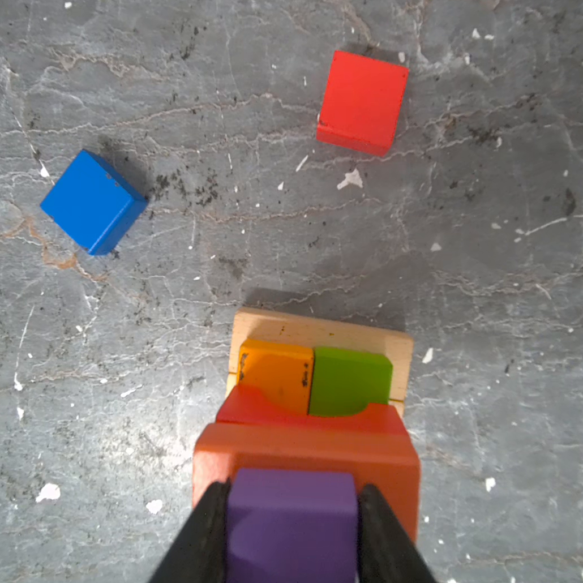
Prompt: Reading the scene right to left like a line of text, which comes first, the blue cube at (95, 206) or the purple block at (291, 513)?
Response: the purple block

Prompt: If x increases rightward in the image, is the image x of the red cube at (367, 83) minus the image x of the blue cube at (95, 206) positive or negative?
Response: positive

Prompt: When rendering a z-buffer whose values increase with distance from the camera, which has the larger value, the blue cube at (95, 206) or the purple block at (291, 513)?
Response: the blue cube

Prompt: If the gripper always grabs whichever remaining object is closest to the camera, would it grab the red cube at (367, 83) later than the orange-red block at (378, 458)?
Response: yes

